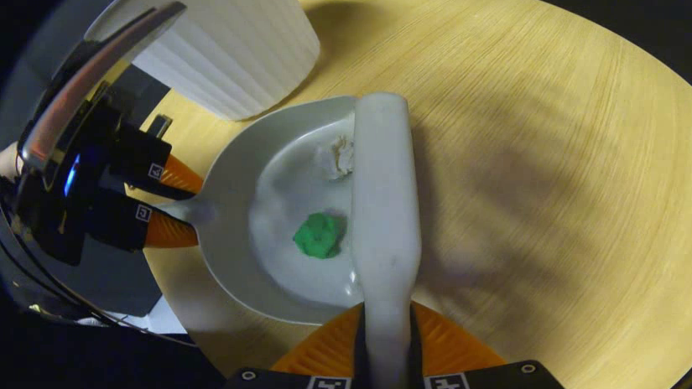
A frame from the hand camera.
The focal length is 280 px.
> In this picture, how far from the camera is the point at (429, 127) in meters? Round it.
roughly 0.24m
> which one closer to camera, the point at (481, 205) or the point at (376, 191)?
the point at (376, 191)
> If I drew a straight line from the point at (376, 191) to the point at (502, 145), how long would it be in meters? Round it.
roughly 0.15m
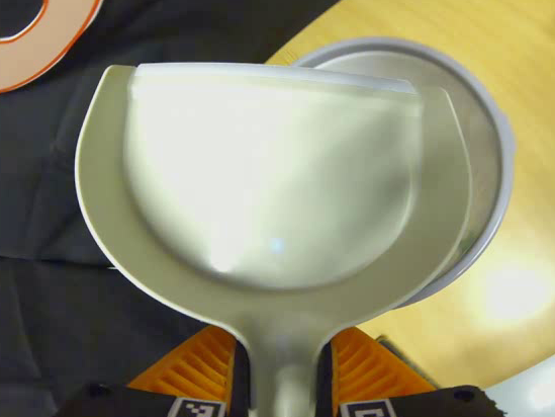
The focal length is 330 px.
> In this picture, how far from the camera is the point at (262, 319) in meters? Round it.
roughly 0.13m
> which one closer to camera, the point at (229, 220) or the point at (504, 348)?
the point at (229, 220)
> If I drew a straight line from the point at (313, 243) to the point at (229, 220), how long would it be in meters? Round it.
roughly 0.04m
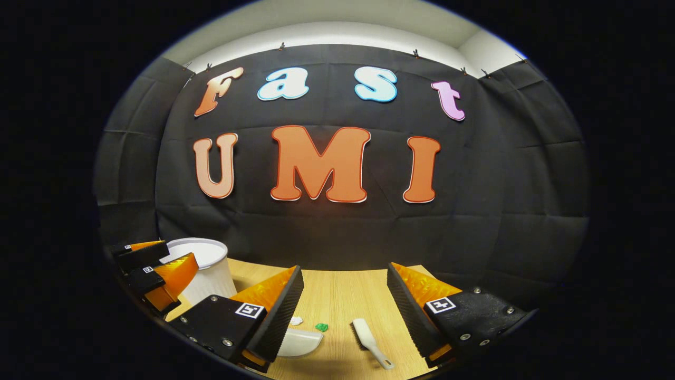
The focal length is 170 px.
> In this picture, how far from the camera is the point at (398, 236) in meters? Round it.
roughly 0.64m
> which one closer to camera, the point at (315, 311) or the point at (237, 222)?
the point at (315, 311)
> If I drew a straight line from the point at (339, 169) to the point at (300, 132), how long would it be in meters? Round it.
roughly 0.20m
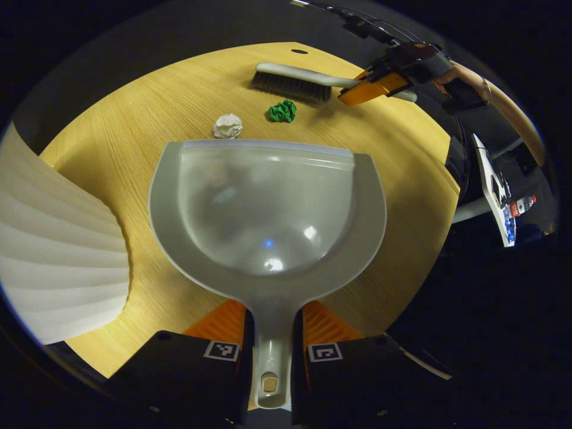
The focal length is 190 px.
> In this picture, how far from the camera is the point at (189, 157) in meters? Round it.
roughly 0.16m
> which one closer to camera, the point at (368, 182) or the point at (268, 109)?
the point at (368, 182)
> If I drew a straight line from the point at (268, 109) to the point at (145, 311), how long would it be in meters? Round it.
roughly 0.35m
